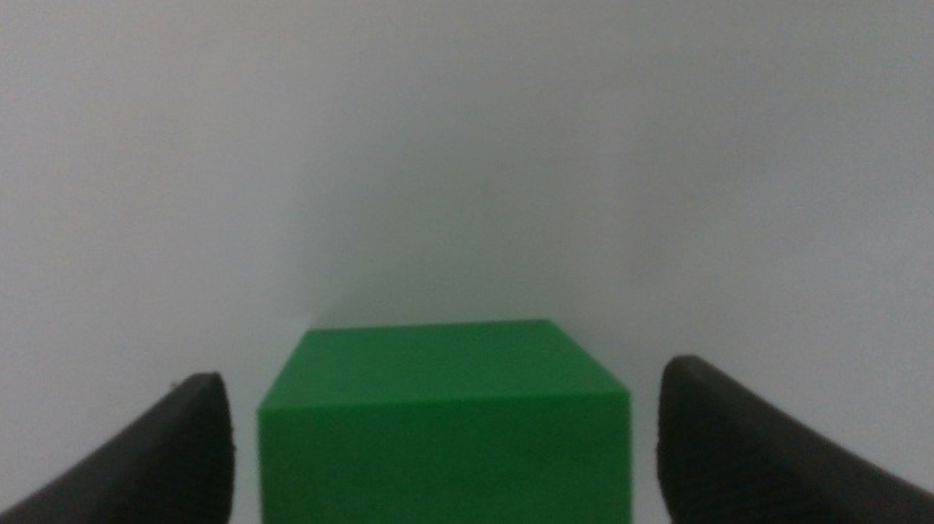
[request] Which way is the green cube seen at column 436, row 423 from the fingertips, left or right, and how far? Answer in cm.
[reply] left: 0.4 centimeters
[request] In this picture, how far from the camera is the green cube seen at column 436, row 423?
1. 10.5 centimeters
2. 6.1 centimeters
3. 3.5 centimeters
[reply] 1. 10.5 centimeters
